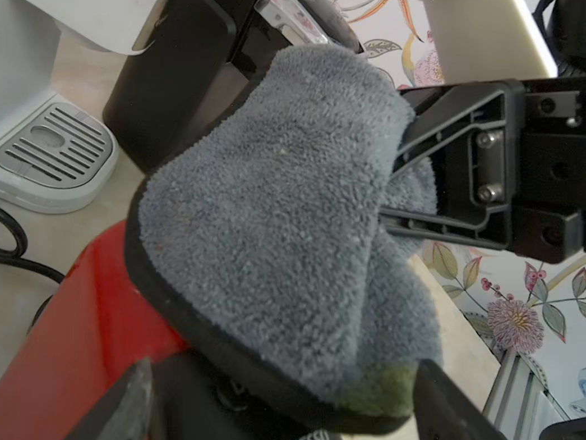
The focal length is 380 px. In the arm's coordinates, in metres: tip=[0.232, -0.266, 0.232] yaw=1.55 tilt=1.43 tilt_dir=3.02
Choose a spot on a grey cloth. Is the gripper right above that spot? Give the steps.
Grey cloth: pixel (265, 239)
Going straight down, the gripper lands at: (285, 383)
Error right in the image: about -0.017 m
Error up in the image: about 0.027 m
Image right, in the arm's axes = (cos(yaw), sin(yaw)) = (cos(1.55), sin(1.55)) = (0.021, 1.000)
Image up, in the arm's axes = (-sin(yaw), cos(yaw)) = (-1.000, 0.021)
Move = error right * image right + error up * image up = -0.017 * (0.021, 1.000) + 0.027 * (-1.000, 0.021) = (-0.027, -0.016) m
New position = tip + move = (0.232, -0.266) + (-0.027, -0.016) = (0.205, -0.282) m
Length of the move = sqrt((-0.027)^2 + (-0.016)^2) = 0.031 m
Lined up (within 0.02 m)? 0.031 >= 0.02, so no
